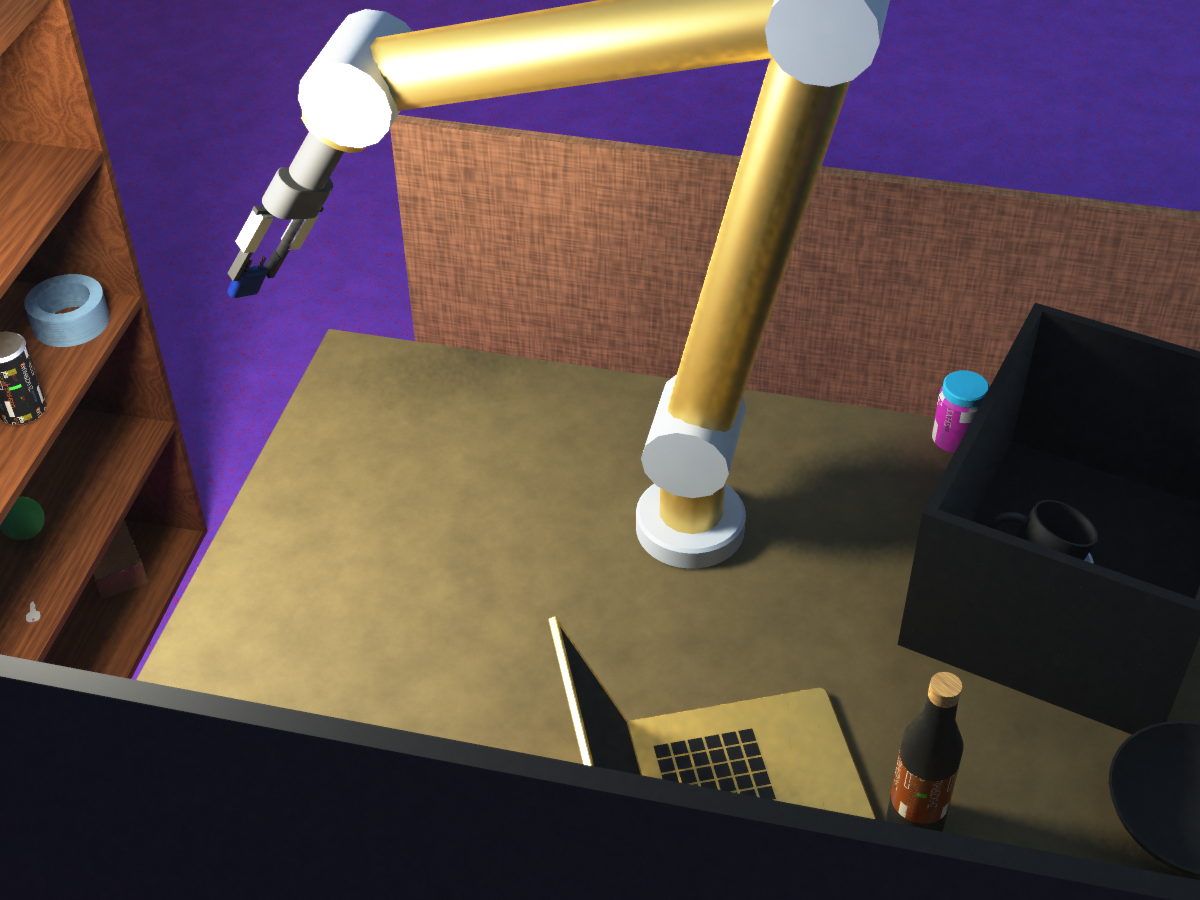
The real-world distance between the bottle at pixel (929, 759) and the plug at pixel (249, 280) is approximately 0.93 m.
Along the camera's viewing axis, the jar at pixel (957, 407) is 2.03 m out.
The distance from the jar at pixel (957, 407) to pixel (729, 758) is 0.58 m.
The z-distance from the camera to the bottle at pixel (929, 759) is 1.57 m.
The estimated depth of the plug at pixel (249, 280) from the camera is 1.87 m.
